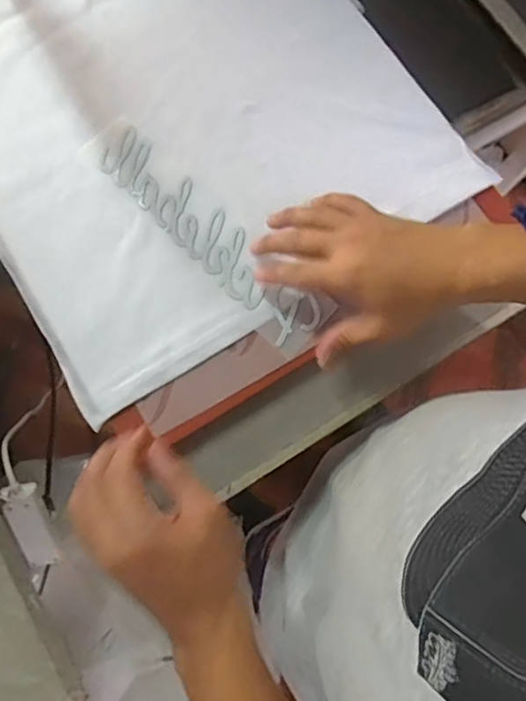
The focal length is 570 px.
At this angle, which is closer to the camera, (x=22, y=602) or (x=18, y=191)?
(x=18, y=191)

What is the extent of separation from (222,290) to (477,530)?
0.914 ft

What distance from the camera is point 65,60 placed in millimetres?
509

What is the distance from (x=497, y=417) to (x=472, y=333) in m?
0.171

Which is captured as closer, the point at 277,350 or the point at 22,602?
the point at 277,350

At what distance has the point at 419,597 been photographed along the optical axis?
0.910ft

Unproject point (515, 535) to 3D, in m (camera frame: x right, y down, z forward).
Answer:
(0.112, 0.081, 0.260)

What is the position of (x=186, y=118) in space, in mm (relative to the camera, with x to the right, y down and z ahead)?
(-72, -218, 513)

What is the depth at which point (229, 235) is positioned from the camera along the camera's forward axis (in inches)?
19.33

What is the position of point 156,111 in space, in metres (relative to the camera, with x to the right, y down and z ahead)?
(-0.100, -0.224, 0.511)

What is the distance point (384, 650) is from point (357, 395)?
239 mm

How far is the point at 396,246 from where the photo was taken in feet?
1.308

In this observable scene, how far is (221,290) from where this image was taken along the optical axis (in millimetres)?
481

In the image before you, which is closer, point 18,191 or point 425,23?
point 18,191

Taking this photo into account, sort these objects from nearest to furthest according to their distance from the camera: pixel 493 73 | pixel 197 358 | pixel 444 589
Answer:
pixel 444 589
pixel 197 358
pixel 493 73

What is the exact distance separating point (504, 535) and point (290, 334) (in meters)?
0.248

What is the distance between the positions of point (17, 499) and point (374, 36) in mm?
627

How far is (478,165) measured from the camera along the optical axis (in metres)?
0.518

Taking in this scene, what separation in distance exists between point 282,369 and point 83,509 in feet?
0.615

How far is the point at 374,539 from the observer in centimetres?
35.1

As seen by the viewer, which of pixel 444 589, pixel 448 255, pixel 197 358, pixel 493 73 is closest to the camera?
pixel 444 589

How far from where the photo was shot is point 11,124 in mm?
488

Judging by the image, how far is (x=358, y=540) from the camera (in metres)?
0.373
